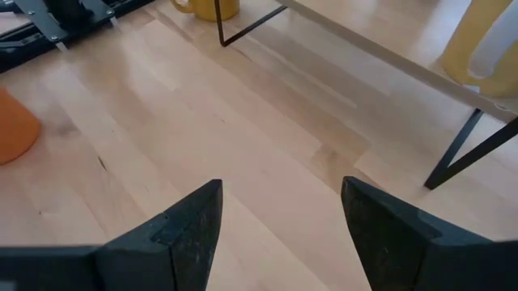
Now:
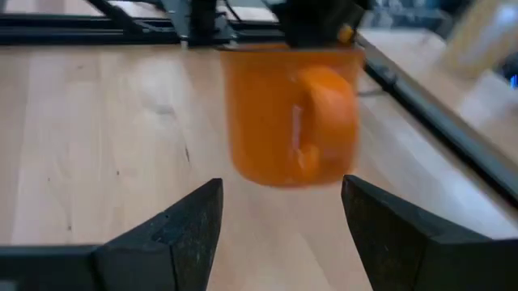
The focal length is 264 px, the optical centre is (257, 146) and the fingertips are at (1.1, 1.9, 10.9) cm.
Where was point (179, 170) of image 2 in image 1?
[100, 184]
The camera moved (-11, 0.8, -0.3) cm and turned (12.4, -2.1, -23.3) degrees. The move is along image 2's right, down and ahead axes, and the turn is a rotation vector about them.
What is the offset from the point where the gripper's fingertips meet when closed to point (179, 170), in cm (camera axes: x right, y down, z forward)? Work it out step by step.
Same point in image 1: (100, 184)
Lens distortion: small
Without the rotation = (100, 184) rotated by (-12.4, 2.1, 23.3) degrees = (95, 176)
Parallax in x = 95 − 179 = -84 px
Pixels from centre = 95 − 257 = -162 px
Depth = (focal length × move right − pixels from centre × move ahead) / parallax = (264 × (-11) − (-162) × (-0.3)) / (-84) = (-2904 − 48.6) / (-84) = -2952.6 / (-84) = 35.1 cm
Right of the camera = (x − centre x) × depth / focal length = (179 − 257) × 35.1 / 264 = -10.4 cm
Down from the camera = (y − centre y) × depth / focal length = (170 − 146) × 35.1 / 264 = 3.2 cm
From the fingertips = (right, down, depth) − fingertips = (-10.4, 3.2, 35.1) − (1.1, 1.9, 10.9) = (-11.5, 1.3, 24.2) cm
Between the fingers? no
